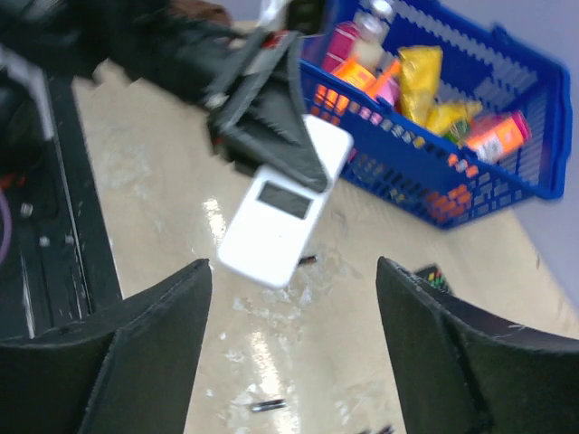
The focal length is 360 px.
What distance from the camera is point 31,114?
432 mm

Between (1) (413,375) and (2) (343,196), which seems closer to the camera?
(1) (413,375)

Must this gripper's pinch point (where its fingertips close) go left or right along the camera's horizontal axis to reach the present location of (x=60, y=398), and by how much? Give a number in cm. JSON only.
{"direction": "left", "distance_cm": 3.7}

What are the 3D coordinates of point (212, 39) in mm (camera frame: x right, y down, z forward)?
(-63, -137, 264)

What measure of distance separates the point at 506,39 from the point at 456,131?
0.227 m

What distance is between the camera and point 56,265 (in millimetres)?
458

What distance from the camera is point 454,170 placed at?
18.85 inches

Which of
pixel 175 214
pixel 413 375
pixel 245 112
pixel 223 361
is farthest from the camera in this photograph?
pixel 175 214

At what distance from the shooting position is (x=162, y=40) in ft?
0.843

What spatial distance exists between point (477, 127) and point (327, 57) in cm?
27.9

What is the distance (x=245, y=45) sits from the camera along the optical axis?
0.254m

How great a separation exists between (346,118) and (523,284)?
44.3 centimetres

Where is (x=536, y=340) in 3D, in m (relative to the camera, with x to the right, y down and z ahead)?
(0.043, 0.021, 0.063)

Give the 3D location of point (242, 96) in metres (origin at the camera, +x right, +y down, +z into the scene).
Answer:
(-0.037, -0.087, 0.245)

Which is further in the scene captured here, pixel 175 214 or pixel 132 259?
pixel 175 214

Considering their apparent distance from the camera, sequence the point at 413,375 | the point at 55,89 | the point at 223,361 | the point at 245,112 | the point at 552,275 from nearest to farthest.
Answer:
the point at 413,375
the point at 245,112
the point at 223,361
the point at 55,89
the point at 552,275

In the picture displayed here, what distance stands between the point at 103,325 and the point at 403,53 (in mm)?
587

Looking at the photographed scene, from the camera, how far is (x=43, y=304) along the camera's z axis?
0.436 metres

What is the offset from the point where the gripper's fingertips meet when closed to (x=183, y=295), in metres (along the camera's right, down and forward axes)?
(-0.033, 0.004, -0.040)

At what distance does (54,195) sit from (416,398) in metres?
0.549

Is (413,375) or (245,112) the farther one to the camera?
(245,112)

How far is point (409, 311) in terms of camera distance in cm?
10.3

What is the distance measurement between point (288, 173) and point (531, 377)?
0.698ft

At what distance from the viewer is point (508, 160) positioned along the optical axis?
0.569m

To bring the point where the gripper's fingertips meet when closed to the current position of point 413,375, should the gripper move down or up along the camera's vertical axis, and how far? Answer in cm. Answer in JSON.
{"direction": "down", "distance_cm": 2.5}

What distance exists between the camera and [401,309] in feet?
0.366

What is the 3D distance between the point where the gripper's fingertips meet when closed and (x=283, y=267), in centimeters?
9.3
